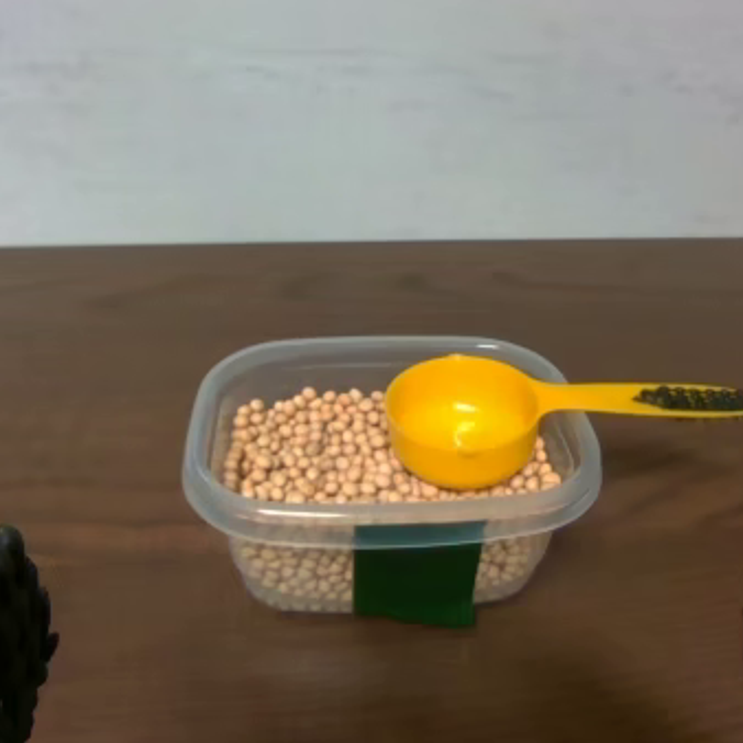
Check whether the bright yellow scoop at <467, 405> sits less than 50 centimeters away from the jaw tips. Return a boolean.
true
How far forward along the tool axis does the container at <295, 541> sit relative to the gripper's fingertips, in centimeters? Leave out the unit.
11.9
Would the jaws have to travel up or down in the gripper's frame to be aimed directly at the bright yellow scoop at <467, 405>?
down
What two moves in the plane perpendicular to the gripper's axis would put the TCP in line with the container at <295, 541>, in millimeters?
left by 29, down by 87
